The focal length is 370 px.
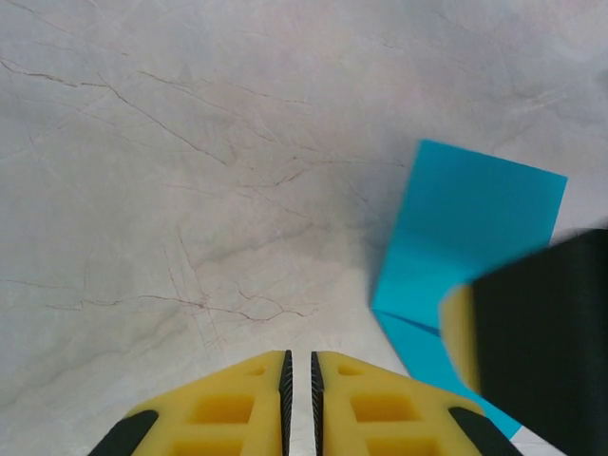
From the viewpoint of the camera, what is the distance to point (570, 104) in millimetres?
348

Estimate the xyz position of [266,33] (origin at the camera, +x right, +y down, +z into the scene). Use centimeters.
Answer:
(-1.7, -10.6, 20.0)

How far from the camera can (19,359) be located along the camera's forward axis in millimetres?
133

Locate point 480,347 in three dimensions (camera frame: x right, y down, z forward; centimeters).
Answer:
(5.8, 3.8, 11.8)

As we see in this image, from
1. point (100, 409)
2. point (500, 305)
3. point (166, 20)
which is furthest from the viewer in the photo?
point (166, 20)

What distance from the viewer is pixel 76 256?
0.146 metres

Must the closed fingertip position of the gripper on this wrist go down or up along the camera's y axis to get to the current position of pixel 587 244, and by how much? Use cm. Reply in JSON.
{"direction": "up", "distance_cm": 3.1}

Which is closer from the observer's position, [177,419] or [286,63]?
[177,419]

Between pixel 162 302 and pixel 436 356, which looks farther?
pixel 436 356

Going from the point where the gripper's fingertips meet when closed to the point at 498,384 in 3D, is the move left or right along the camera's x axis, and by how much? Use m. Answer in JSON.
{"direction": "right", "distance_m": 0.060}

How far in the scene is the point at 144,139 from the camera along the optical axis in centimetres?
16.4

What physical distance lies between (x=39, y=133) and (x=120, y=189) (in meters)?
0.036

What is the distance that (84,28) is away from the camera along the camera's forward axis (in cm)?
15.8

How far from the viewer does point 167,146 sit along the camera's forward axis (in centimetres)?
16.8

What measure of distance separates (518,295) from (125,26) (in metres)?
0.189

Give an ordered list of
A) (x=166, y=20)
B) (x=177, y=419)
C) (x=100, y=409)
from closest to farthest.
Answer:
1. (x=177, y=419)
2. (x=100, y=409)
3. (x=166, y=20)

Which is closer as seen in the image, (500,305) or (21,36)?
(500,305)

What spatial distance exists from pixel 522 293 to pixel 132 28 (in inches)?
7.37

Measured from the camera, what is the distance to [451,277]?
0.204 meters

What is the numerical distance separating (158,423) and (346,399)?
0.105 ft

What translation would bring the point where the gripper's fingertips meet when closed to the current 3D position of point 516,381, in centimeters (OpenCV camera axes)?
(6.2, 0.9, 1.4)

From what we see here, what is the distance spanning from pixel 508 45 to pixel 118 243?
0.337 m

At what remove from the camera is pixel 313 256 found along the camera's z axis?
19.6 cm

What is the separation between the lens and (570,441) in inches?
3.70

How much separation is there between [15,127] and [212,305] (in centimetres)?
10.5

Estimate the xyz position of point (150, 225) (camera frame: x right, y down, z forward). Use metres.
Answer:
(-0.064, -0.002, 0.160)

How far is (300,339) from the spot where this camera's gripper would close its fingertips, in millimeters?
96
